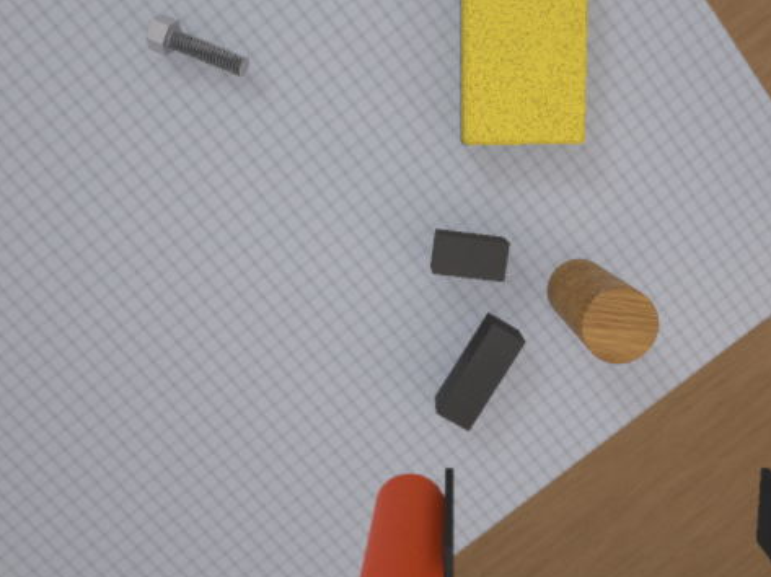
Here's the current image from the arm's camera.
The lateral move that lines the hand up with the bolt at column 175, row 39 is 185 mm left.
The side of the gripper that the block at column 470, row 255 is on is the left.
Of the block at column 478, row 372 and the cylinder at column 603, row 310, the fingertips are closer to the cylinder.
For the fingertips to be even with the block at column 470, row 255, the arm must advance 229 mm.
